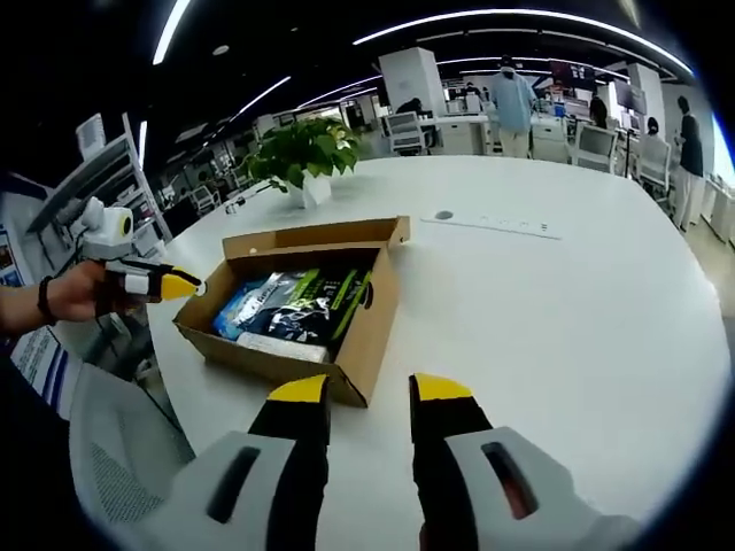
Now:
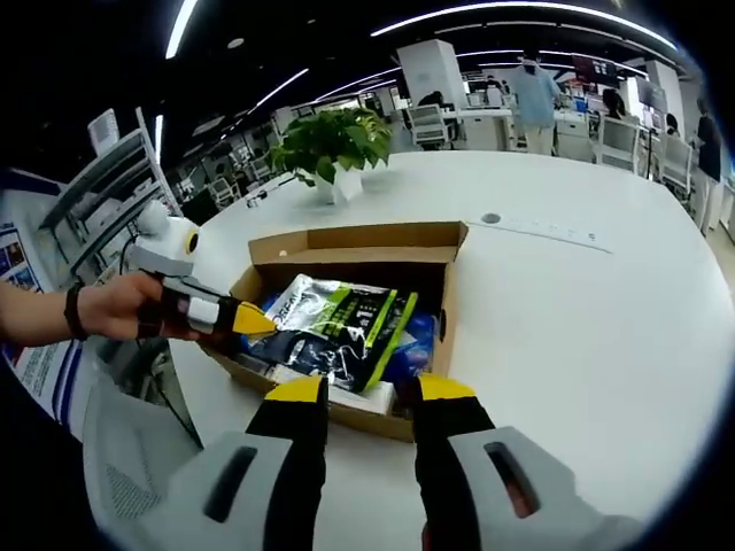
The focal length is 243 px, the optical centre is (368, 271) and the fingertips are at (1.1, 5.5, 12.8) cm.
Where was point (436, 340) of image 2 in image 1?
[363, 308]
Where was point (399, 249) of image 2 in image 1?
[352, 243]
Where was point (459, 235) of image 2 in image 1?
[395, 226]
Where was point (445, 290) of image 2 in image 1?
[373, 268]
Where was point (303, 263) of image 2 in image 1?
[266, 255]
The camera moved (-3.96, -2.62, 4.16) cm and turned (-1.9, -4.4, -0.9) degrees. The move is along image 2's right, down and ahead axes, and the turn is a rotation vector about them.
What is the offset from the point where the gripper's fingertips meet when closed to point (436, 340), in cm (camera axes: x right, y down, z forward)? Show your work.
In image 1: (363, 308)
Lens distortion: too large to triangulate
Depth by eye ≈ 17.3 cm
Right of the camera ≈ 5.2 cm
Down from the camera ≈ 5.2 cm
Offset = (right, down, depth) − fingertips = (5.2, 5.2, 17.3) − (1.1, 5.5, 12.8) = (4.1, -0.3, 4.5) cm
Would closing now pinch that exact spot? no
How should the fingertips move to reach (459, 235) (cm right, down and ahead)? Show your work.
In image 1: (395, 226)
Lens distortion: too large to triangulate
Depth by eye ≈ 33.9 cm
Right of the camera ≈ 13.5 cm
Down from the camera ≈ -5.3 cm
Offset = (right, down, depth) − fingertips = (13.5, -5.3, 33.9) − (1.1, 5.5, 12.8) = (12.4, -10.8, 21.1) cm
Would closing now pinch that exact spot? no
